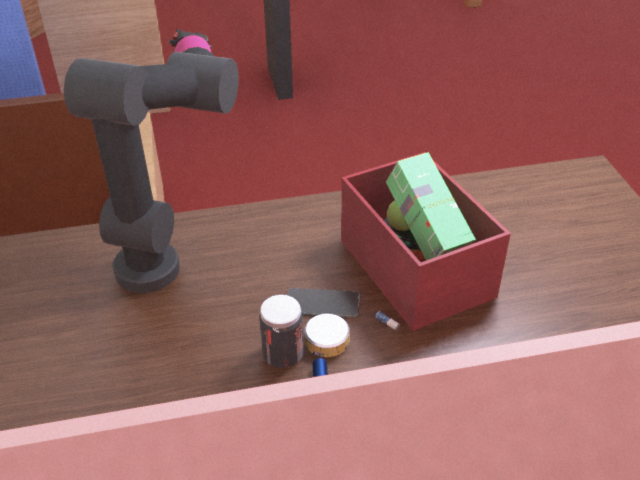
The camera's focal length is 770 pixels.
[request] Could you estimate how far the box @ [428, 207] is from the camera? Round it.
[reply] around 1.4 m
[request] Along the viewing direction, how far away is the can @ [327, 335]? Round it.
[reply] around 1.4 m
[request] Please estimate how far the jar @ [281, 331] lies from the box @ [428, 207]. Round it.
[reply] around 0.4 m
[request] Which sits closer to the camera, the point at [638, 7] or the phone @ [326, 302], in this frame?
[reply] the phone @ [326, 302]
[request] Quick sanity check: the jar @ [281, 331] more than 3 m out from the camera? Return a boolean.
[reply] false
